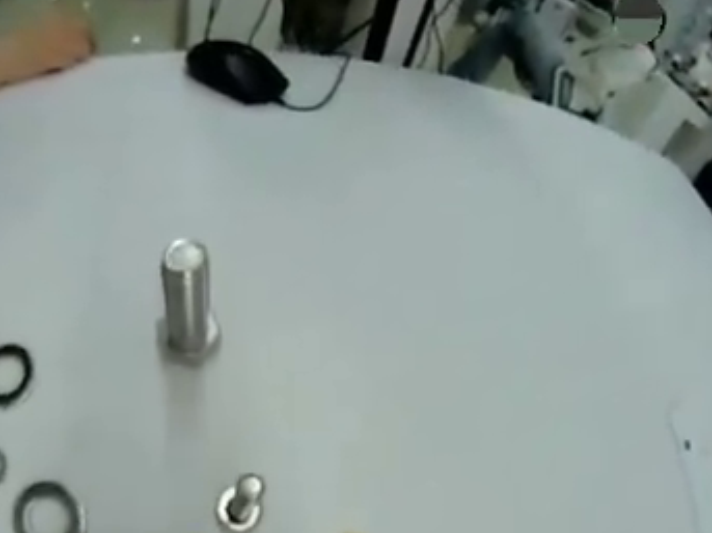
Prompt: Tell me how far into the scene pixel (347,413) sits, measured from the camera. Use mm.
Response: 210 millimeters

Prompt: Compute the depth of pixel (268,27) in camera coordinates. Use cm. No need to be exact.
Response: 185 centimeters

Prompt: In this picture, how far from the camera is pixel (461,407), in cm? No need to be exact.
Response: 23 centimeters

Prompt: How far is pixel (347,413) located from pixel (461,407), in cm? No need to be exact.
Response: 7 centimeters

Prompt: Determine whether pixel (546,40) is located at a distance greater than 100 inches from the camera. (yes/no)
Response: No

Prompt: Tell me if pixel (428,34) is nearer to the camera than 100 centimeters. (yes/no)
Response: No

